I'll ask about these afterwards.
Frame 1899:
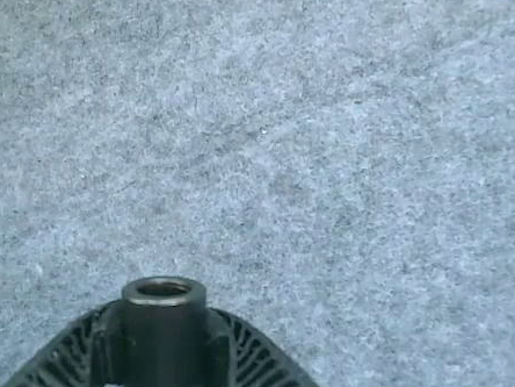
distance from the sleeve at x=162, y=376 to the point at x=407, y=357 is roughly 7 centimeters
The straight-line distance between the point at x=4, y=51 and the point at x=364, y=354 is 18 centimeters.
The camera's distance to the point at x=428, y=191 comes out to 17 centimeters.
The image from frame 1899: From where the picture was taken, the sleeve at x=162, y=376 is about 11 centimeters away.
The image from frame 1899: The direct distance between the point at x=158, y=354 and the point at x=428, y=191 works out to 10 centimeters.
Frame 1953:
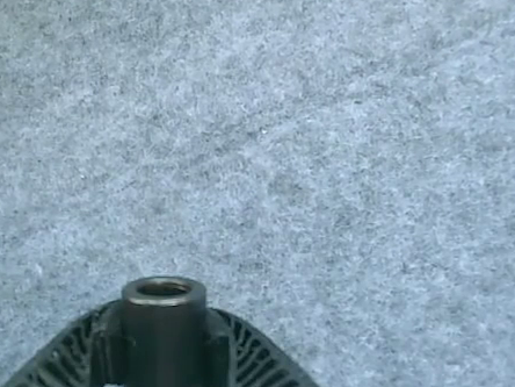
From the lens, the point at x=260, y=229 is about 17 centimeters away.
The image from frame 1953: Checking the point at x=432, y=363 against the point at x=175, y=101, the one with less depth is the point at x=432, y=363.
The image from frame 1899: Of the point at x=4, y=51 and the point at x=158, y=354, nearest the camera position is the point at x=158, y=354.
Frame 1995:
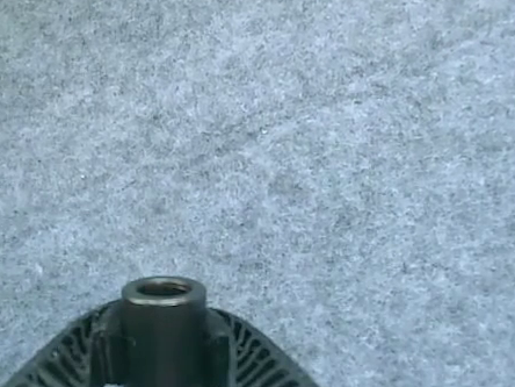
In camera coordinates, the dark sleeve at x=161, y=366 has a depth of 11 centimeters.
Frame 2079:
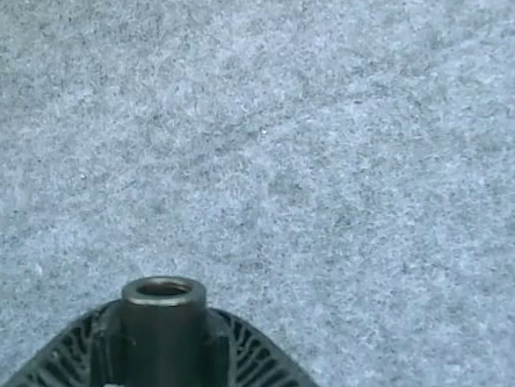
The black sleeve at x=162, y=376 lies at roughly 11 centimeters from the camera.
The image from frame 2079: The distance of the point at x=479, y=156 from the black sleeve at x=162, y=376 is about 12 centimeters.
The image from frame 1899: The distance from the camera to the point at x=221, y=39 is 20 centimeters.
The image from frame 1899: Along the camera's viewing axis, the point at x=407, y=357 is 15 centimeters out.
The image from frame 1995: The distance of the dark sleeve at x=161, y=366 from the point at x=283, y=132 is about 10 centimeters.
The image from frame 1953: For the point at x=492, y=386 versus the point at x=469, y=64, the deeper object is the point at x=469, y=64.
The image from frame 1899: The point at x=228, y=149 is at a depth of 18 centimeters.
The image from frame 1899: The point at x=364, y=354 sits 15 centimeters from the camera.
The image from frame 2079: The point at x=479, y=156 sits 17 centimeters from the camera.
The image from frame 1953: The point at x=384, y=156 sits 18 centimeters from the camera.
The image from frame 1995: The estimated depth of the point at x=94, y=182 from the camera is 19 centimeters.
